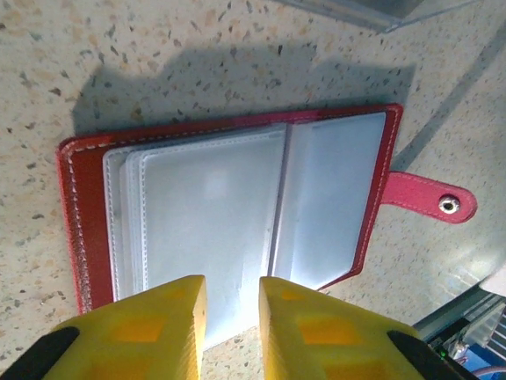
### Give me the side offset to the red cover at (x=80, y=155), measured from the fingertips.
left by 4.1 centimetres

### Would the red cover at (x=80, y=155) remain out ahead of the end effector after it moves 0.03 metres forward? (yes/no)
no

